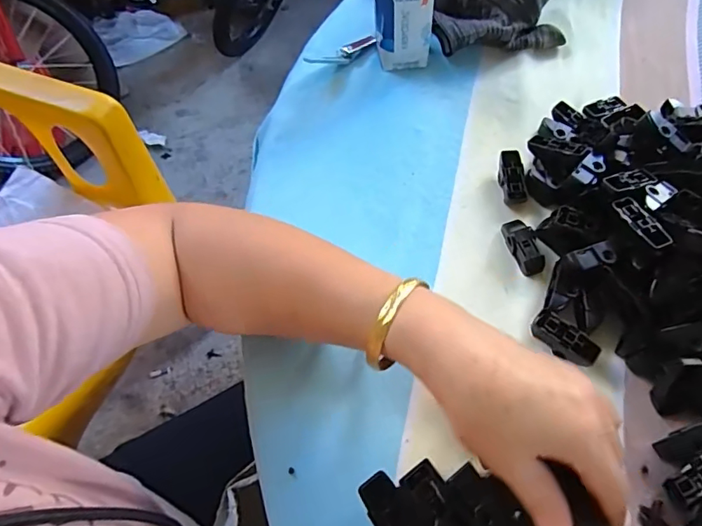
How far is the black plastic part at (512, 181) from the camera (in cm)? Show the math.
Edges: (507, 150), (514, 206)
True span ≈ 4.7 cm
Apparent span = sqrt((514 - 507)^2 + (206 - 150)^2) = 56 px
Focal length ≈ 500 px
Distance = focal length * true span / apparent span = 500 * 4.7 / 56 = 42.0 cm
